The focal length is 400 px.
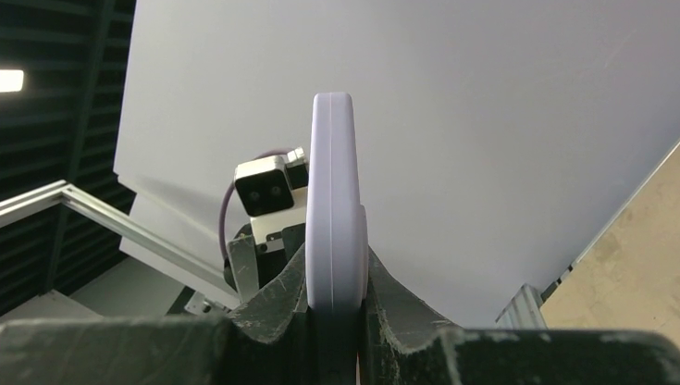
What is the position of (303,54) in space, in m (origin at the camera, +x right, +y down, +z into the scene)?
(-0.063, -0.241, 0.704)

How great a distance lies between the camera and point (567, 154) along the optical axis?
2.100ft

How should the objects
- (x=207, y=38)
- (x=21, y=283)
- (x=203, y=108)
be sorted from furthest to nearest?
(x=21, y=283) > (x=203, y=108) > (x=207, y=38)

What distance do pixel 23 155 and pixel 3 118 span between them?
10.81 inches

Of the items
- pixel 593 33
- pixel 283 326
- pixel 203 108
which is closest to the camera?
pixel 283 326

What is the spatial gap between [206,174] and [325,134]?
0.828m

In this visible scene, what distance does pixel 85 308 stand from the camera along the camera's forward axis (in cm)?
309.7

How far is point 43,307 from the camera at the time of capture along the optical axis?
9.649ft

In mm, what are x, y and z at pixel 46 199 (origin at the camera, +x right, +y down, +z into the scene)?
(-596, 14, 809)

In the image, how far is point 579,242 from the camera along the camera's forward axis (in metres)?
0.679

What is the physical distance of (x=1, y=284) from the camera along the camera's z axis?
8.603ft

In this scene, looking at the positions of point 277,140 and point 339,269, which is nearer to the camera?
point 339,269

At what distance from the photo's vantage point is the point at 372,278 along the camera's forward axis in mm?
109

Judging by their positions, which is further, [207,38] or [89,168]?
[89,168]

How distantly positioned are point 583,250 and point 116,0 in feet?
8.948

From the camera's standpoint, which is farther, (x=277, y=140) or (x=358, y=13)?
(x=277, y=140)

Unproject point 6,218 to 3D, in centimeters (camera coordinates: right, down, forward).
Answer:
(-61.1, 4.8, 72.8)

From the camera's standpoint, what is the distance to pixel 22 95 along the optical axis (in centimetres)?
213.9

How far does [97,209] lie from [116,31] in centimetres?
213.0

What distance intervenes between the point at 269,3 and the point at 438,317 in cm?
71.1

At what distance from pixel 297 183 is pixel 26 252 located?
3.169 meters

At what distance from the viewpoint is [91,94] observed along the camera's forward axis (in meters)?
2.451

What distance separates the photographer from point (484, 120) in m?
0.657
